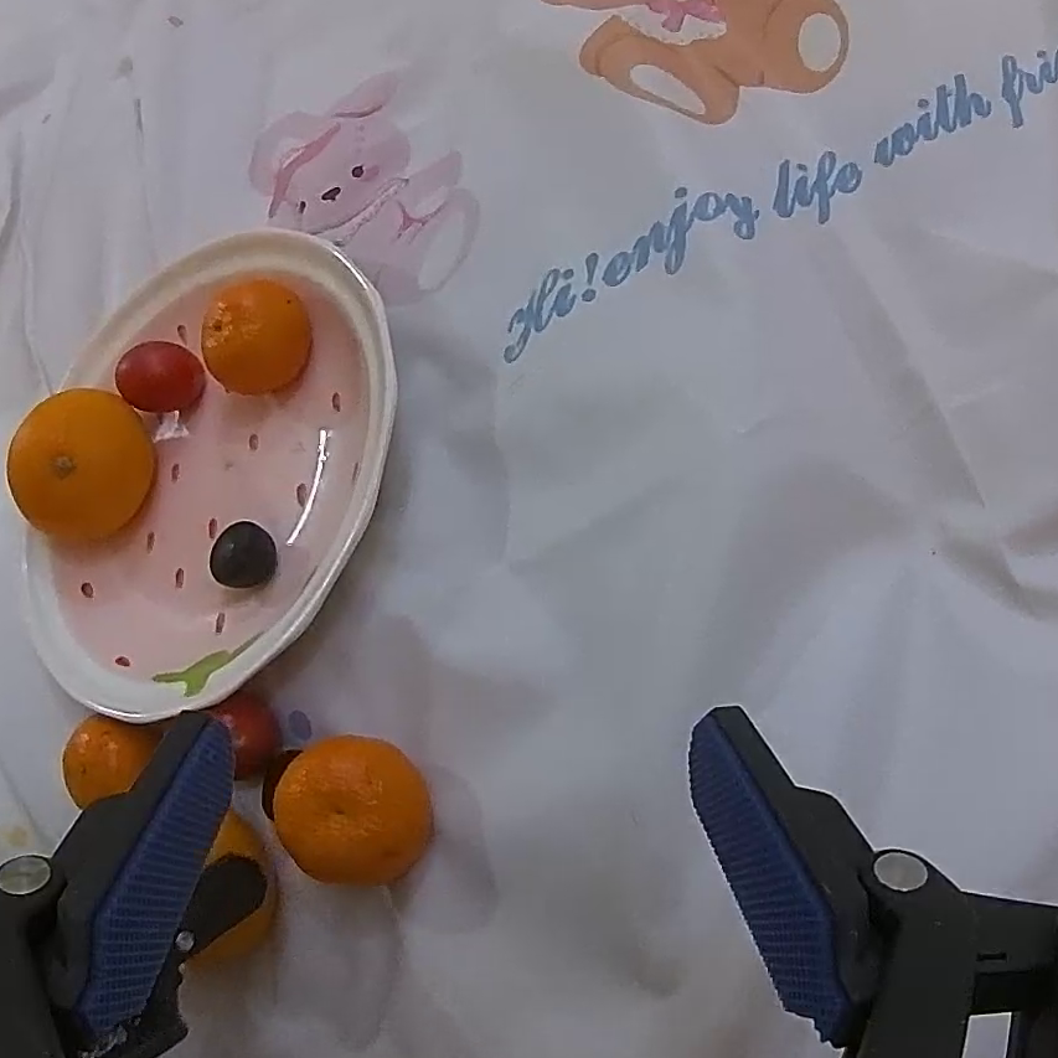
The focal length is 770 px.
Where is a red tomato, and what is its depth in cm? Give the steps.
Pixel: (253, 724)
Endpoints: (234, 694), (265, 769)
Size in pixels = √((265 − 234)² + (769 − 694)²) = 81 px
Physical size ≈ 2.6 cm
Distance = focal length × physical size / size in pixels = 770 × 2.6 / 81 = 24.7 cm
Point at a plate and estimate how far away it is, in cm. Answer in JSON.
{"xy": [135, 629], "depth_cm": 28.3}
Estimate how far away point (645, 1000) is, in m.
0.15
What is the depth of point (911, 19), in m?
0.19
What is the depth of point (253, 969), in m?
0.22
